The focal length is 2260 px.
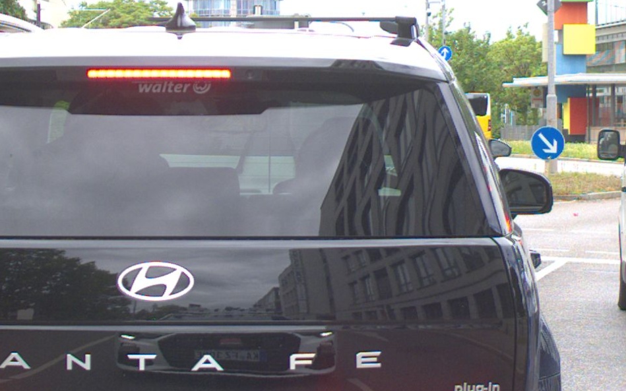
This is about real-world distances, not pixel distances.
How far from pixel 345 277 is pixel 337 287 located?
4.2 inches

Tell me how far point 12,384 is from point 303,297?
2.15ft

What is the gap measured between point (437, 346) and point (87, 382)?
0.77 metres

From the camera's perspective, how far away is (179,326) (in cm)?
512

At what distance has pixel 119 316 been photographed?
4915mm

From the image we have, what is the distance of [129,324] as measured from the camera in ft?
15.7

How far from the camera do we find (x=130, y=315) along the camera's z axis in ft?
15.8

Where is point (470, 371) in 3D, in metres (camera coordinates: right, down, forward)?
(0.34, 0.38, 4.86)

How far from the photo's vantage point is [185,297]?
4.85 m

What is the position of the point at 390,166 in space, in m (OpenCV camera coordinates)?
(0.17, -0.06, 4.82)

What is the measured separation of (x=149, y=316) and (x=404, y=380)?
1.85 ft

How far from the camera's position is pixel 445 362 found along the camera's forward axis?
499 cm

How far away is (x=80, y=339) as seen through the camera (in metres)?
4.90

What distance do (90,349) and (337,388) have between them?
565 mm

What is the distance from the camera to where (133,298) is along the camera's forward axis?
4805mm

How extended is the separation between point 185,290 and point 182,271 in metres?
0.04

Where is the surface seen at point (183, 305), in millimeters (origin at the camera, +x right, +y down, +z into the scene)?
(-279, 236, 4868)

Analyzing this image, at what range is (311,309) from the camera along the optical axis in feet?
16.2
